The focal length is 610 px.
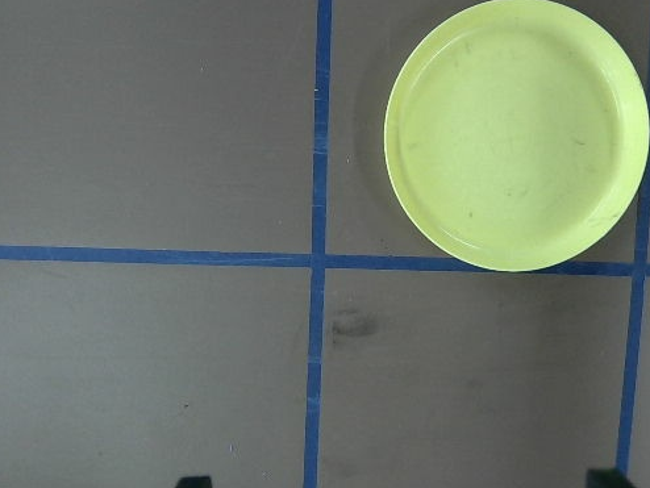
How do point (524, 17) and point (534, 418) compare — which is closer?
point (524, 17)

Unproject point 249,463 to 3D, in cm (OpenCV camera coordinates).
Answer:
(-5.6, 16.3, 45.1)

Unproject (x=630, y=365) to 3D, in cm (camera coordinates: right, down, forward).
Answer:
(23.0, 9.1, 44.7)

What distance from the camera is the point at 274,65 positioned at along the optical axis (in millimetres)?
425

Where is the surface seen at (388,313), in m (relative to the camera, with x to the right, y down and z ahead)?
(0.047, 0.051, 0.442)

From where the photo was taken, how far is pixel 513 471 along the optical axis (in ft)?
1.49

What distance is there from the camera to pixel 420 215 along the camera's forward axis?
16.78 inches

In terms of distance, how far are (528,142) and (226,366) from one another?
10.61 inches

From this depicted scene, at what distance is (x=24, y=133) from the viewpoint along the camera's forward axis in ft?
1.41

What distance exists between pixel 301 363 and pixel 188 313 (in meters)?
0.09

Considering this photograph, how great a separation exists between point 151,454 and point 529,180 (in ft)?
1.11

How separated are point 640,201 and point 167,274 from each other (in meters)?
0.35

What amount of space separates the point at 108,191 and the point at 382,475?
0.942 ft

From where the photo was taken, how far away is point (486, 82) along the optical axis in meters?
0.42

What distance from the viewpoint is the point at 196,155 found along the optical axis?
16.95 inches

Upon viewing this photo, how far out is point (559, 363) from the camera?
0.45 metres

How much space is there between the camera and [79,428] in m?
0.45

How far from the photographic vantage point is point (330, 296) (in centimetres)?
44.0

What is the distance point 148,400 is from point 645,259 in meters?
0.38
